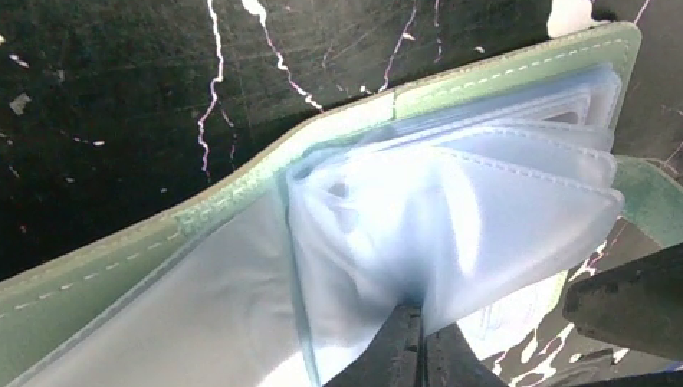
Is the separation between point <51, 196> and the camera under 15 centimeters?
yes
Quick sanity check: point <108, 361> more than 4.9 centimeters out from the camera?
yes
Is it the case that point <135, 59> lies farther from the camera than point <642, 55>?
no
